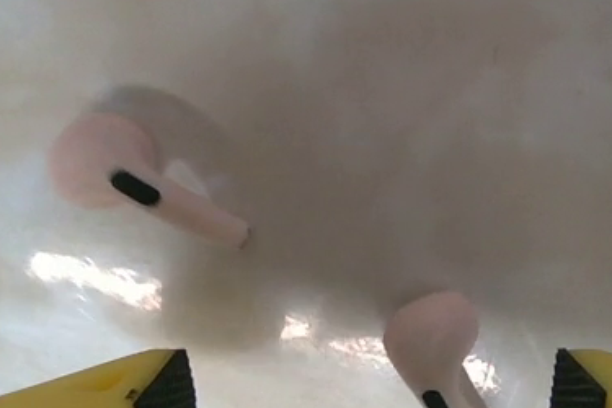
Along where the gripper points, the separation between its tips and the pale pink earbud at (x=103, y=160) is 1.6 centimeters.
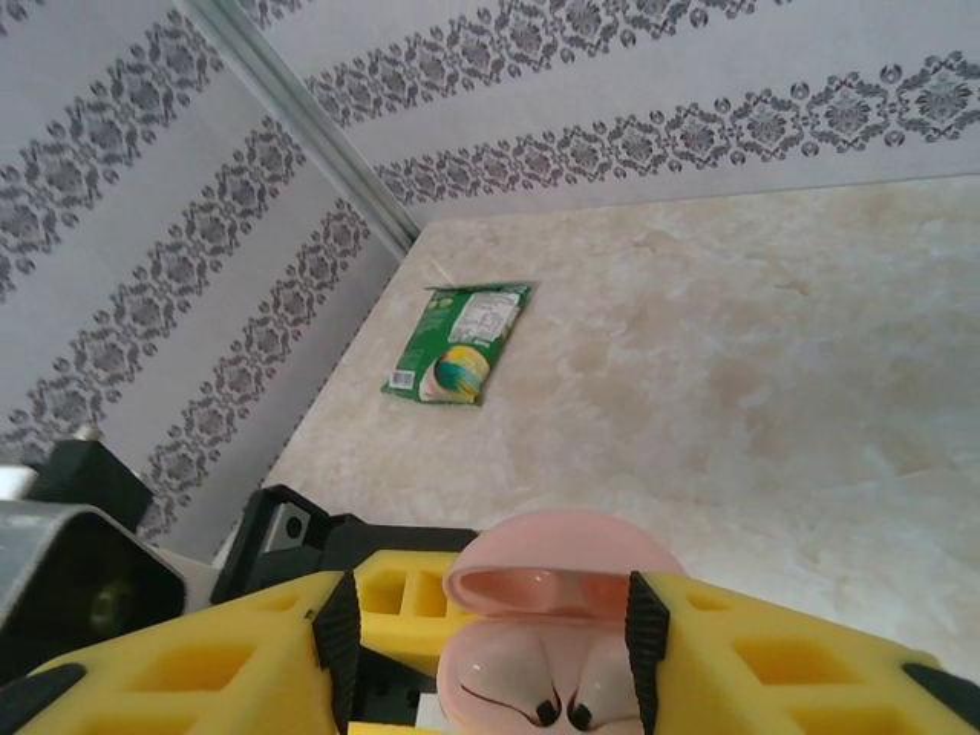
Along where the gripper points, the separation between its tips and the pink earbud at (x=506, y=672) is 0.6 centimeters.
